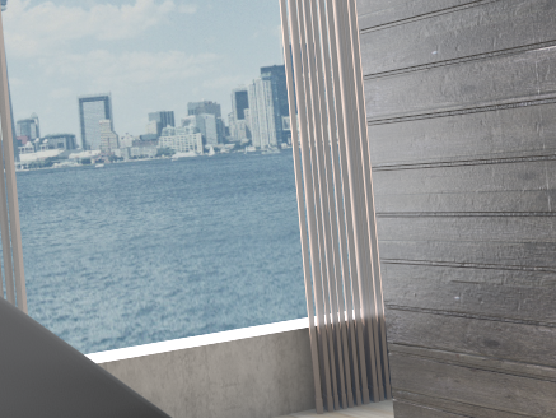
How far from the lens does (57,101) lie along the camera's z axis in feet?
105

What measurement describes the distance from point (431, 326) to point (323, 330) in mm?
666

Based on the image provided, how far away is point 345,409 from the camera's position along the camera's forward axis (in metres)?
3.64

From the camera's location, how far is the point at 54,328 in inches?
1272

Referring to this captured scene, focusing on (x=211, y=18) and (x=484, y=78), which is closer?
(x=484, y=78)

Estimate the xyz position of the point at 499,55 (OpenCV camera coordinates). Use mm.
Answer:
(515, -360, 2690)

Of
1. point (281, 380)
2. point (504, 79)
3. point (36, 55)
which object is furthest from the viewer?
point (36, 55)

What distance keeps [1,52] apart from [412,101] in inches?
44.4

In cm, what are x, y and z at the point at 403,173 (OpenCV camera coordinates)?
(33, -9, 303)

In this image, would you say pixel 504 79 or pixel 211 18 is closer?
pixel 504 79

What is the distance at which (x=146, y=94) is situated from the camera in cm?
3212

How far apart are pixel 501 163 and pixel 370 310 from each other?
1127 mm

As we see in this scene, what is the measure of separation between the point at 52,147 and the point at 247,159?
5625 mm

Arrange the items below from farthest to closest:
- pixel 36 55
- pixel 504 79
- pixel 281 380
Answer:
1. pixel 36 55
2. pixel 281 380
3. pixel 504 79

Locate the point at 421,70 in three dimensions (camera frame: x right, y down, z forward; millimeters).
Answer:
(366, -355, 2927)

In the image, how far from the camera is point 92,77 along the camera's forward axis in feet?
105

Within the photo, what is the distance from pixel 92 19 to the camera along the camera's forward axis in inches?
1258

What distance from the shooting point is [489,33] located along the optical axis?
8.89 feet

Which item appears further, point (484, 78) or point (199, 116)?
point (199, 116)

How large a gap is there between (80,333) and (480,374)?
30284 millimetres

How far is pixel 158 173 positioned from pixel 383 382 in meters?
28.7

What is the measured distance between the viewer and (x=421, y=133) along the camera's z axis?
9.69ft

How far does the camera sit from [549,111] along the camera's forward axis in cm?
258
